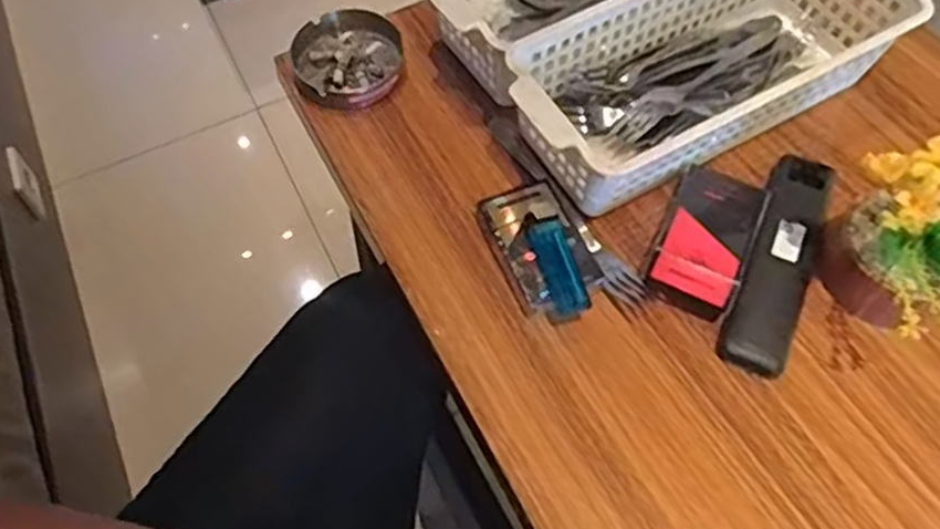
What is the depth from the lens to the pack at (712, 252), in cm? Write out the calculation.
Opposite edges: (727, 175), (679, 305)
Physical size parallel to the image plane ≈ 9.6 cm
Size in the image = sqrt((727 - 679)^2 + (305 - 175)^2) = 139 px
Focal length ≈ 780 px
Depth = focal length * physical size / size in the image = 780 * 9.6 / 139 = 53.9 cm
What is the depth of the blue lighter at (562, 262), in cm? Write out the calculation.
Opposite edges: (538, 218), (576, 317)
Physical size parallel to the image plane ≈ 7.1 cm
Size in the image = sqrt((576 - 538)^2 + (317 - 218)^2) = 106 px
Depth = focal length * physical size / size in the image = 780 * 7.1 / 106 = 52.2 cm
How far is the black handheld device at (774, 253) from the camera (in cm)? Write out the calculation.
Opposite edges: (806, 159), (744, 371)
Physical size parallel to the image plane ≈ 15.2 cm
Size in the image = sqrt((806 - 744)^2 + (371 - 159)^2) = 221 px
Depth = focal length * physical size / size in the image = 780 * 15.2 / 221 = 53.6 cm
